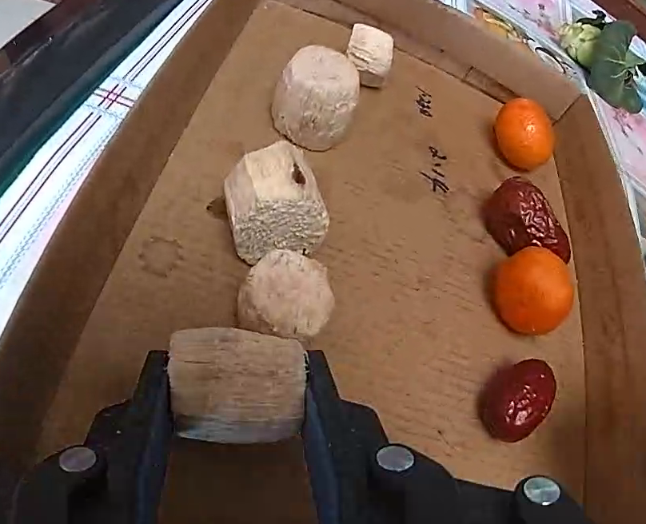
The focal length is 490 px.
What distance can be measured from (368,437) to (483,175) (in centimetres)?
16.8

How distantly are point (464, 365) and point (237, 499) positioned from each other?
91mm

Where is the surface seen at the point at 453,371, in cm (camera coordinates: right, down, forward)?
(4.6, 3.8, 16.5)

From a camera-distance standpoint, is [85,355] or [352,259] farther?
[352,259]

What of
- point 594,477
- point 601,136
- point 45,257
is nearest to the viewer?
point 45,257

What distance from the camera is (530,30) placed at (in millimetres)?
385

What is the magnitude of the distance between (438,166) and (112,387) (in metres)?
0.163

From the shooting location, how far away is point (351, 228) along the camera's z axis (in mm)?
178

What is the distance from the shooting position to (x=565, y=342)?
196 mm

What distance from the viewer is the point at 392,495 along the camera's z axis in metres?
0.077

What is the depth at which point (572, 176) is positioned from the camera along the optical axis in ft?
0.825

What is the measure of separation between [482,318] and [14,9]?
5.311 feet

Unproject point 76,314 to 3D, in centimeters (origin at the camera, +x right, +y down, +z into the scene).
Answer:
(-6.5, 1.5, 11.9)

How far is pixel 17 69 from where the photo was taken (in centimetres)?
16.6

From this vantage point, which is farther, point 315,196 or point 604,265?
point 604,265

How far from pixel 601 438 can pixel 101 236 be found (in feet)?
0.656

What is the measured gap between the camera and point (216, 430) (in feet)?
0.353

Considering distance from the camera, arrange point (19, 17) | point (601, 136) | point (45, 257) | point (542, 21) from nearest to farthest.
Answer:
point (45, 257) < point (601, 136) < point (542, 21) < point (19, 17)

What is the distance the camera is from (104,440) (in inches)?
3.23

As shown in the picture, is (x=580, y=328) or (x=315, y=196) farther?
(x=580, y=328)

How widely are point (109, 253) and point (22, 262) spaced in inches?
1.17

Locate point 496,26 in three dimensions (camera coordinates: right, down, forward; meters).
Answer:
(0.150, -0.187, 0.353)

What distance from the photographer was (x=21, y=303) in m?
0.089
